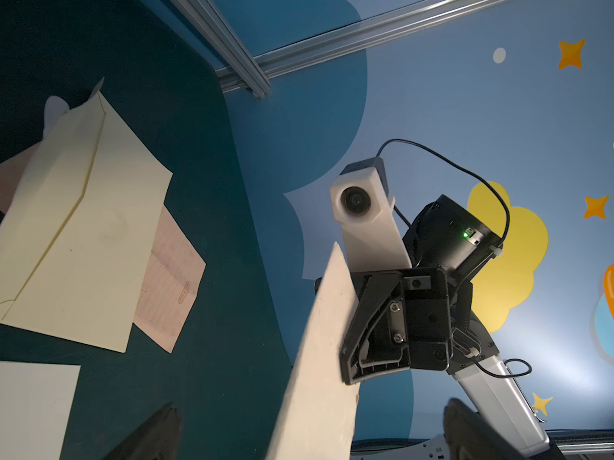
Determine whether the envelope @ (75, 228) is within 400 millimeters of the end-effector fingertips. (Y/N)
Y
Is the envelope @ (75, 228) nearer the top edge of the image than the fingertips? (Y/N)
Y
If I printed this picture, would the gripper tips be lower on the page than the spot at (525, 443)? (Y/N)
N
